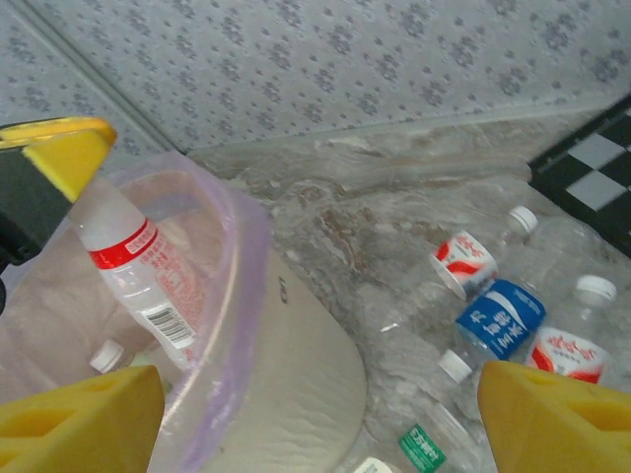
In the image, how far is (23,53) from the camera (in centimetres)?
71.1

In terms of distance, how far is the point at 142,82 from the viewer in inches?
32.08

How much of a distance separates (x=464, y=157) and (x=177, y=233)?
425mm

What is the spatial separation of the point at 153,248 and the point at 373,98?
0.525 meters

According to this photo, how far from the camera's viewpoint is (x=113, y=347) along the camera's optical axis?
1.246ft

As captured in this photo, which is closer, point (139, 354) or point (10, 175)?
point (10, 175)

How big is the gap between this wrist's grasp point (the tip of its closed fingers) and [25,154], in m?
0.193

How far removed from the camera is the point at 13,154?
7.45 inches

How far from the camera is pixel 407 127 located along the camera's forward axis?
2.186ft

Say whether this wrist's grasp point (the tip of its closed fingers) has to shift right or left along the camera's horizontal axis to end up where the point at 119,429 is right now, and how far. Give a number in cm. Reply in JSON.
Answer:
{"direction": "left", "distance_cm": 4.0}

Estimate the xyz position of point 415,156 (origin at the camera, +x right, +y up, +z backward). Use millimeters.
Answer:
(159, 130, -620)

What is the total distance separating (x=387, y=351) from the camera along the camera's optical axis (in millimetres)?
475

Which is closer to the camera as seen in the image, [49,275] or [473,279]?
[49,275]

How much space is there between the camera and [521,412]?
2.98 inches

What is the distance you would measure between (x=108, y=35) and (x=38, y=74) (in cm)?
15.7

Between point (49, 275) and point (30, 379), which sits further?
point (49, 275)

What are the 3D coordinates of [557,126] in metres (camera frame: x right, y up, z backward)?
(0.337, 0.155, -0.534)

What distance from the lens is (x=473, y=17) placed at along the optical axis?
0.505m

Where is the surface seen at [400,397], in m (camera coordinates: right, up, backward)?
(0.096, -0.185, -0.440)

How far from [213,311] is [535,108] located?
570 mm

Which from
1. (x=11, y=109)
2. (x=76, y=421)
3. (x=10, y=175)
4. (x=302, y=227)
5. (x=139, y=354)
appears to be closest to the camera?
(x=76, y=421)

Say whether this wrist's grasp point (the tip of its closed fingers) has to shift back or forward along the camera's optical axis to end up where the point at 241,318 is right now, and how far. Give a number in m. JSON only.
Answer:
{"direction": "forward", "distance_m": 0.132}

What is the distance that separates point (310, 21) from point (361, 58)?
3.81 inches

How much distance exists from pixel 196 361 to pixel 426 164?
0.491 metres

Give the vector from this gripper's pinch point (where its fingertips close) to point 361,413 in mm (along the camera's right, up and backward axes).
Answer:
(50, -166, -344)

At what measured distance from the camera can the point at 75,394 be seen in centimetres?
7.5

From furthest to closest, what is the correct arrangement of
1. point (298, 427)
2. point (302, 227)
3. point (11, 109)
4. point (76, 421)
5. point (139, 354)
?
point (11, 109) → point (302, 227) → point (139, 354) → point (298, 427) → point (76, 421)
